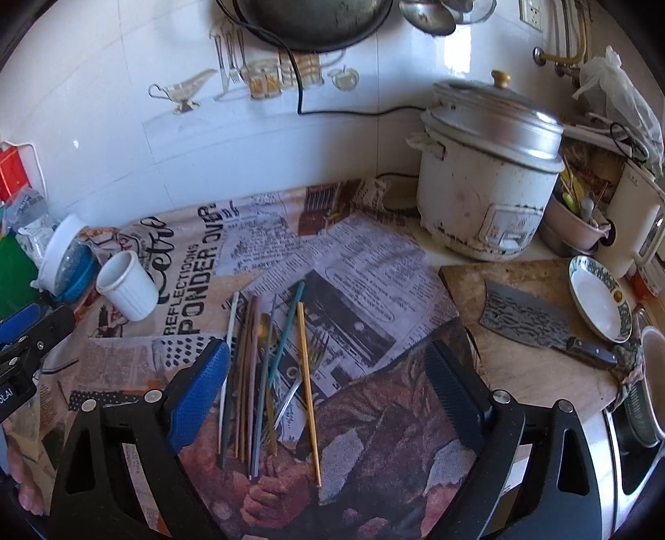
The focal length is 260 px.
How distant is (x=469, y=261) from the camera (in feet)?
1.27

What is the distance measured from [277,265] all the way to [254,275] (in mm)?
40

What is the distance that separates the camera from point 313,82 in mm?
347

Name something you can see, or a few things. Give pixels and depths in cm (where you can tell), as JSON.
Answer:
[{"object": "cleaver", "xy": [531, 323], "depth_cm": 26.9}, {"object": "rice cooker", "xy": [487, 167], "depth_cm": 26.0}, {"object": "fork", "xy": [296, 386], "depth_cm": 27.8}, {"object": "plate", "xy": [599, 303]}, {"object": "white ribbed cup", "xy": [127, 291], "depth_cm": 30.7}]

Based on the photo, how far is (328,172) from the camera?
48.0 cm

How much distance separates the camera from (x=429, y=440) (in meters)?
0.22

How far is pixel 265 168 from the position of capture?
45.5 cm

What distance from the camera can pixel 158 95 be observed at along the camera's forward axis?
296mm

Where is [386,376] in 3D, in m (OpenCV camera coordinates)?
(0.072, 0.119, 0.279)

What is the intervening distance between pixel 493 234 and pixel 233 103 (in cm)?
47.2

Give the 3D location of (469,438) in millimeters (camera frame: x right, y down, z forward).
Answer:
(47, 54, 62)

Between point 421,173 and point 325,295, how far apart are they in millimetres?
269

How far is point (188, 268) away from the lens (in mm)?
425

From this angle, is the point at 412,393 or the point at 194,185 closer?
the point at 412,393

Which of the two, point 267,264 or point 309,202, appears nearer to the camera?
point 267,264

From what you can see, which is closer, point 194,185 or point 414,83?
point 414,83

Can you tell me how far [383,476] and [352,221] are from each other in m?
0.42

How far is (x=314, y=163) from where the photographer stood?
0.46 m
